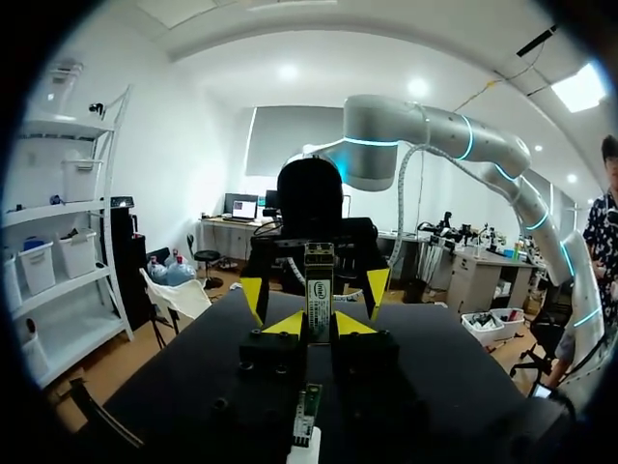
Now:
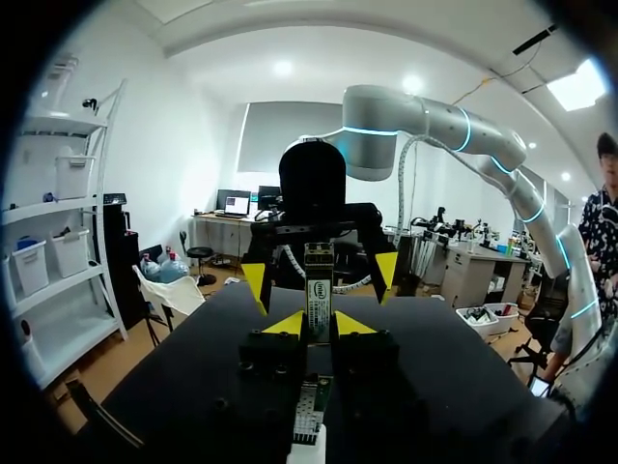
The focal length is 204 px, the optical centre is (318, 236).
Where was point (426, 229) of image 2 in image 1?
[432, 234]
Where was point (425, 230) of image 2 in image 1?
[431, 235]
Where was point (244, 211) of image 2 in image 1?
[252, 215]
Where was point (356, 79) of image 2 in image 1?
[359, 86]
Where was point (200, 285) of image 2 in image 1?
[206, 288]
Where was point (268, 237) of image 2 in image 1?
[268, 250]
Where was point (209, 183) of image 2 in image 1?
[216, 186]
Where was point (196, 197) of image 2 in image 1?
[203, 201]
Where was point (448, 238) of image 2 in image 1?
[454, 243]
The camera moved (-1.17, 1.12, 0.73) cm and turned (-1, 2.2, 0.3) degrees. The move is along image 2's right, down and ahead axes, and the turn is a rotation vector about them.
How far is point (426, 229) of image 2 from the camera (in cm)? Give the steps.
Match in image 1: (432, 234)
Lens distortion: too large to triangulate
Estimated depth ≈ 224.8 cm
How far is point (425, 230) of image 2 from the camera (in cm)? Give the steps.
Match in image 1: (431, 235)
Lens distortion: too large to triangulate
Estimated depth ≈ 224.0 cm
